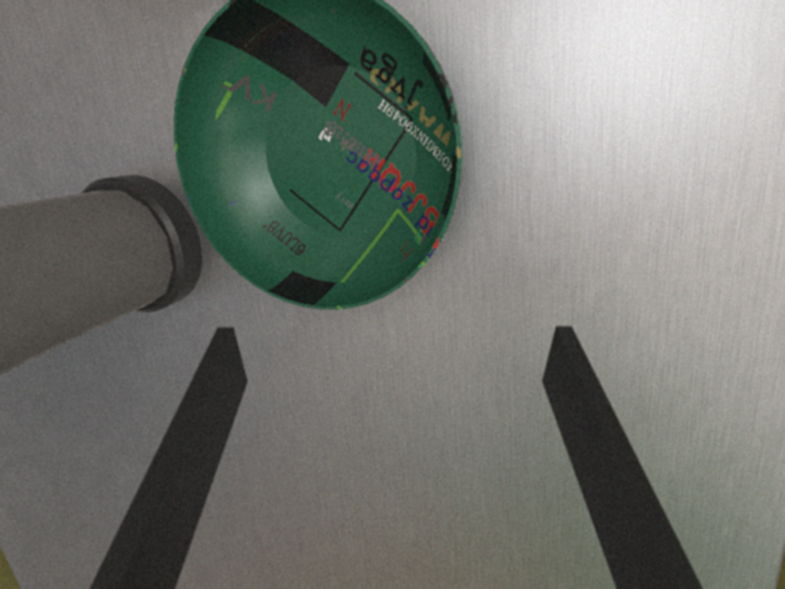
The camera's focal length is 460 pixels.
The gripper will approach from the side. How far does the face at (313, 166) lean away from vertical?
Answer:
90 deg
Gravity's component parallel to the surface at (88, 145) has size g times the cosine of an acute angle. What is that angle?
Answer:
90 deg
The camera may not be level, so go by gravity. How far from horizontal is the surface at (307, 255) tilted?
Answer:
36 deg
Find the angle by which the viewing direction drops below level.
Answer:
63 deg
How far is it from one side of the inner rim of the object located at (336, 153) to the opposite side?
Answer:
14.6 cm
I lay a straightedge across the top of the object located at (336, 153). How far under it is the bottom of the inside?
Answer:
3.6 cm
